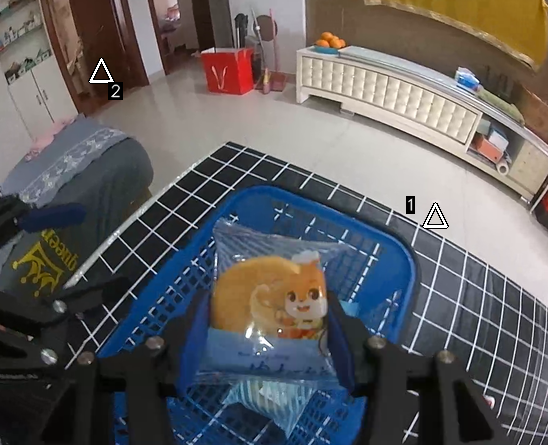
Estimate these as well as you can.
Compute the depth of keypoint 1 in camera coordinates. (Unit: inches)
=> 36.7
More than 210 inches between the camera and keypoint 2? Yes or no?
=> no
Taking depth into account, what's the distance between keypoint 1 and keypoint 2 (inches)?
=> 146.9
